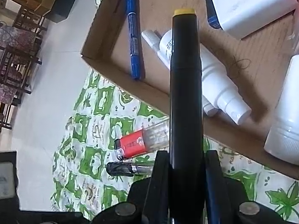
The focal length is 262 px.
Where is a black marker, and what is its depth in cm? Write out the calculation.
Position in the image: (185, 101)
Edge pixels: (170, 158), (203, 158)
Apparent span = 203 − 170 = 33 px
Real span ≈ 1.4 cm
Distance from the camera = focal length × real span / apparent span = 262 × 1.4 / 33 = 11.1 cm
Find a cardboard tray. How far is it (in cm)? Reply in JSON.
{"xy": [261, 70], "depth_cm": 18.0}
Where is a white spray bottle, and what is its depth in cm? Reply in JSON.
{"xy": [209, 76], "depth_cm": 18.2}
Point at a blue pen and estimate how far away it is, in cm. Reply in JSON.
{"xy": [134, 33], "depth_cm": 29.6}
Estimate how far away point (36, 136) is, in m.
2.199
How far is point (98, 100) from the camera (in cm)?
32.9
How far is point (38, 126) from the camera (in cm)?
222.3
